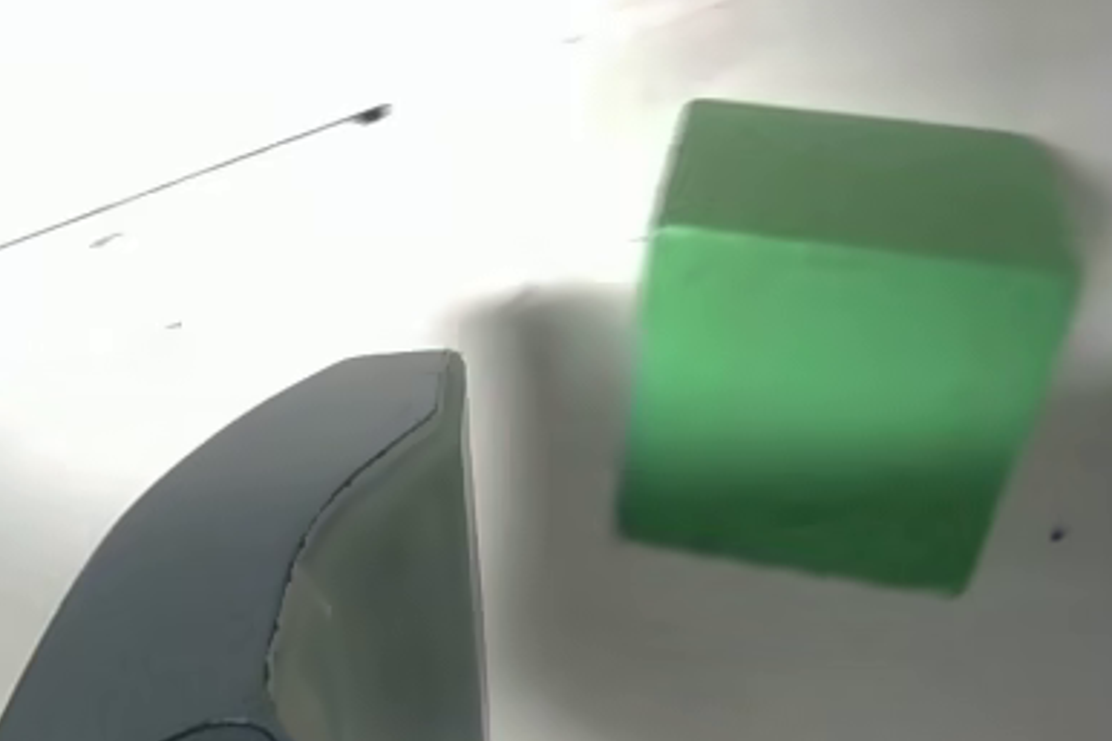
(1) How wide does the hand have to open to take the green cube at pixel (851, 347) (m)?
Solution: 0.039 m.
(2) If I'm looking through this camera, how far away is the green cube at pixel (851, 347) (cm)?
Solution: 10.8 cm.
